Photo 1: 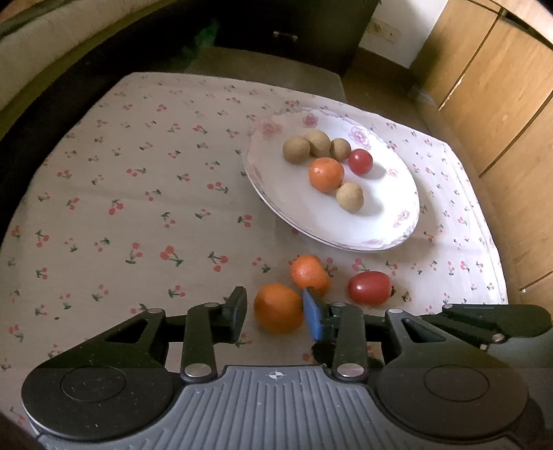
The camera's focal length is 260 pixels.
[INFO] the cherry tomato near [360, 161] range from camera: 25.3 centimeters.
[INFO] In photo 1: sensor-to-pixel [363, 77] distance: 106.6 centimeters.
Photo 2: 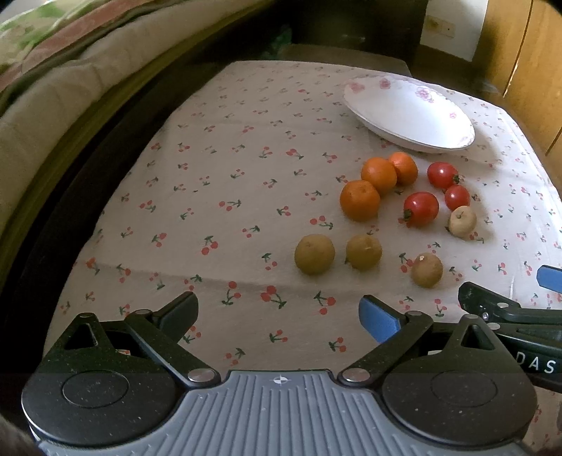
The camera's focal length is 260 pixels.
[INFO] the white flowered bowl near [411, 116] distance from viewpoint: 30.0 centimeters.
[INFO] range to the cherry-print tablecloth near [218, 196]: 23.1 centimeters.
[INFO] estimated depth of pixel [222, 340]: 16.6 centimeters.
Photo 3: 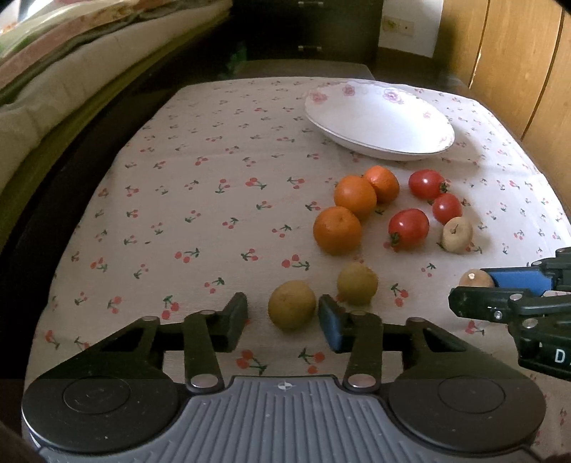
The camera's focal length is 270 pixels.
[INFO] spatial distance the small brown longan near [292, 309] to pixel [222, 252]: 7.3 centimeters.
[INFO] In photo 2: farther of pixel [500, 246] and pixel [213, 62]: Pixel [213, 62].
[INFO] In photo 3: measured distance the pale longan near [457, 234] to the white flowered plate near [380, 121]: 19.1 centimeters.
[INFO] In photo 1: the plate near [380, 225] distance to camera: 23.6 centimeters.
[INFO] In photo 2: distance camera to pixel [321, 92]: 34.0 centimeters.
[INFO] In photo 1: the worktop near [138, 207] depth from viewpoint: 19.4 centimeters.
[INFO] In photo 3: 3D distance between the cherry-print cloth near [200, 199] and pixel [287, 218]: 7.9 centimeters.
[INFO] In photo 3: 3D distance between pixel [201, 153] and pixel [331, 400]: 26.4 centimeters.
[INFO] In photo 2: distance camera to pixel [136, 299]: 17.8 centimeters.
